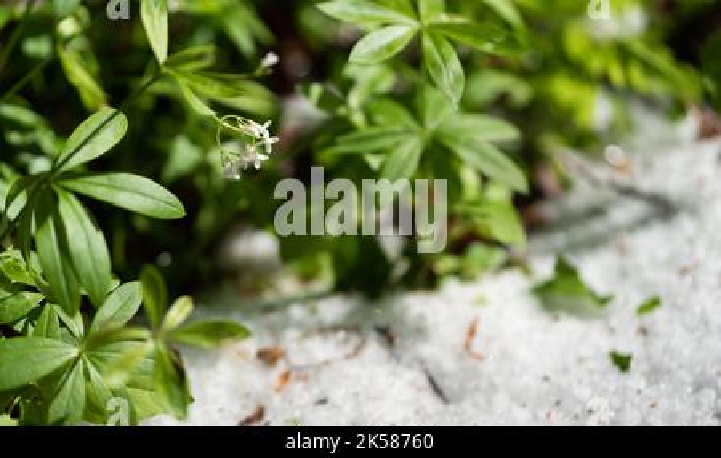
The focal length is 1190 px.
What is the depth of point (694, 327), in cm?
34.3
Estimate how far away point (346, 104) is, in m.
0.358
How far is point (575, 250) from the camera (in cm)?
40.4
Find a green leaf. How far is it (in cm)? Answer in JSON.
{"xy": [128, 194], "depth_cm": 28.4}
